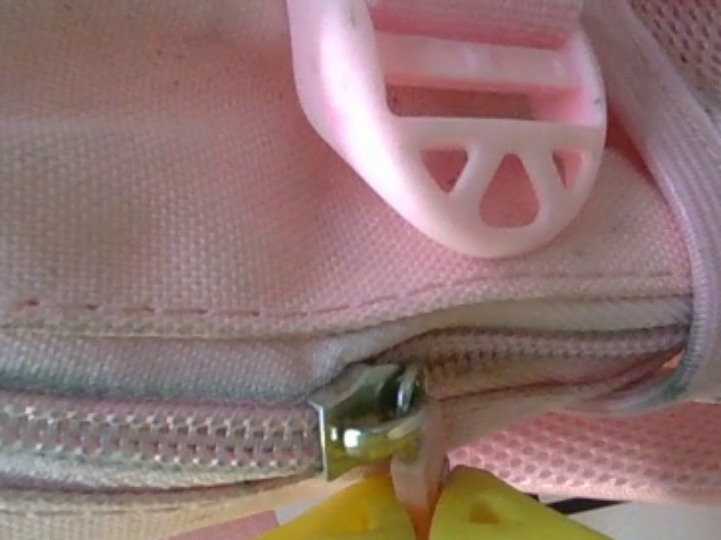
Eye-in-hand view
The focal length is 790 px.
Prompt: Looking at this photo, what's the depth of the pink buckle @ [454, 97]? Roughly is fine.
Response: 9 cm

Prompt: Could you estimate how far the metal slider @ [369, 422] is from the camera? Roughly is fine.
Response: 8 cm

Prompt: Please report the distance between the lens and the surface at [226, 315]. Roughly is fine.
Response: 8 cm

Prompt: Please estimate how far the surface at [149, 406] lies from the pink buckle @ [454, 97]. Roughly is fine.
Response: 5 cm

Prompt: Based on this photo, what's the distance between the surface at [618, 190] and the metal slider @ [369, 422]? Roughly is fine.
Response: 4 cm

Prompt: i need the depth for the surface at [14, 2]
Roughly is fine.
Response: 8 cm

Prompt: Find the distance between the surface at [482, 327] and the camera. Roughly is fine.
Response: 9 cm

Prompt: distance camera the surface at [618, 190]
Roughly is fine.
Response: 10 cm

